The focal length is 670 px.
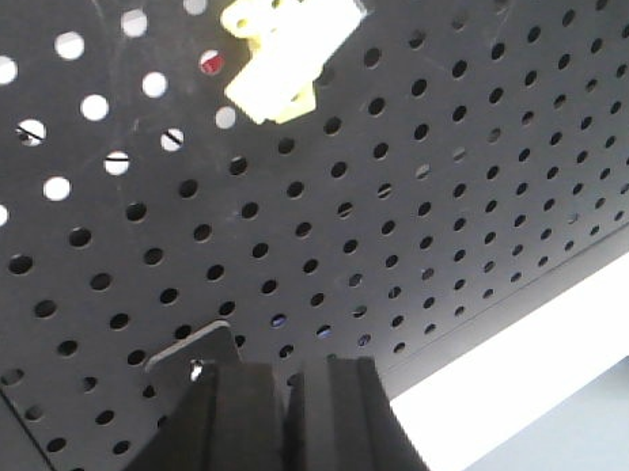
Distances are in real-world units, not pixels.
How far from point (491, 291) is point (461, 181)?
0.07 meters

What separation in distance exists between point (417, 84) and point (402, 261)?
0.07 meters

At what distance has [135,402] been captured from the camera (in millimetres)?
213

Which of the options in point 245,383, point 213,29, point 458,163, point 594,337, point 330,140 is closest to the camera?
point 245,383

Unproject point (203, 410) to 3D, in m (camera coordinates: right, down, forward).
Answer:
(-0.016, 0.025, 0.094)

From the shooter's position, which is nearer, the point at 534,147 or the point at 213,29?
the point at 213,29

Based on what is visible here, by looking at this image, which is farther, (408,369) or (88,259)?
(408,369)

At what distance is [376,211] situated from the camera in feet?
0.75

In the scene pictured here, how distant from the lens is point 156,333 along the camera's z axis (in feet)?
0.67

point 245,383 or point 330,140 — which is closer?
point 245,383

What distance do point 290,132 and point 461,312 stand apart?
0.432ft

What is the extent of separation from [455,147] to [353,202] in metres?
0.04

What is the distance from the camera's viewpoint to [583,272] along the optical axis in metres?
0.32

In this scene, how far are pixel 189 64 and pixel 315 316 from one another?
106mm

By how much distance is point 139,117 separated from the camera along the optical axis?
169 mm

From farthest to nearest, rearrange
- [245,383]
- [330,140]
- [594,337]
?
[594,337]
[330,140]
[245,383]

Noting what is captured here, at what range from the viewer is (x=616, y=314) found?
1.074ft

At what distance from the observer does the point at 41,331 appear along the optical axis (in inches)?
7.19

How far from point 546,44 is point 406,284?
3.85 inches

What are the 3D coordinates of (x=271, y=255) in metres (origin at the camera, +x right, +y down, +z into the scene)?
(-0.014, 0.007, 0.214)

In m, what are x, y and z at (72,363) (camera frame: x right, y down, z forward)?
(-0.071, 0.037, 0.193)

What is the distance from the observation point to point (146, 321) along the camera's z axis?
0.656ft

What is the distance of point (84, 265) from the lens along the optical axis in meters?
0.18
